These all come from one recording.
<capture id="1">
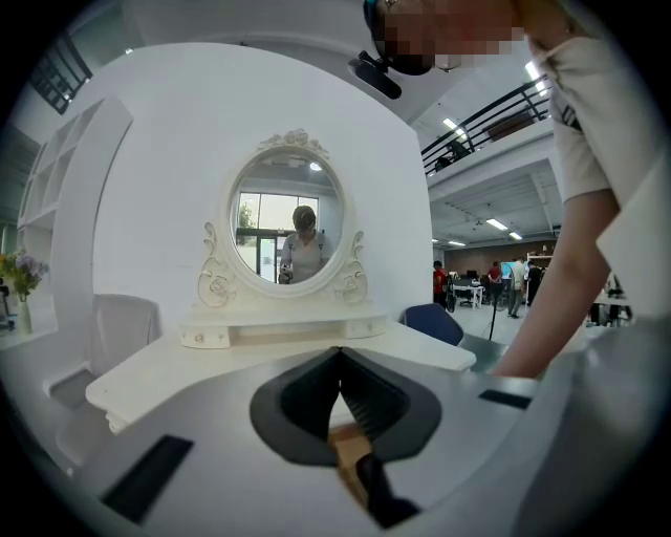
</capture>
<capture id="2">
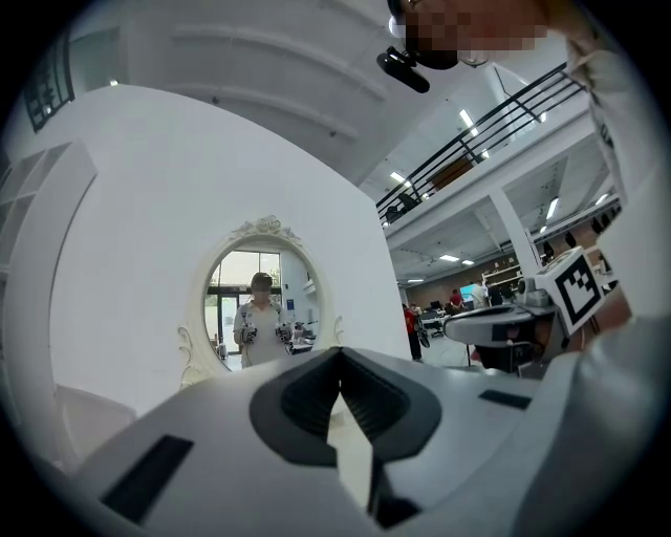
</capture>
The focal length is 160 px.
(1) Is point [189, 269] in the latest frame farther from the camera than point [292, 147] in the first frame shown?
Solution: no
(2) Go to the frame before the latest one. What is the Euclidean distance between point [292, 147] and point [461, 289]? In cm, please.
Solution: roughly 581.6cm
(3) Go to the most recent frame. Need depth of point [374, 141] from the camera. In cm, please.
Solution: roughly 339.6cm
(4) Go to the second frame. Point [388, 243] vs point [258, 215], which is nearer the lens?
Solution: point [258, 215]
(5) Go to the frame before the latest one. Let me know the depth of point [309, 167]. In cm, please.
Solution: roughly 60.3cm
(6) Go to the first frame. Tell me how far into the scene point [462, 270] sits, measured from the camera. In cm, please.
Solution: roughly 465.0cm
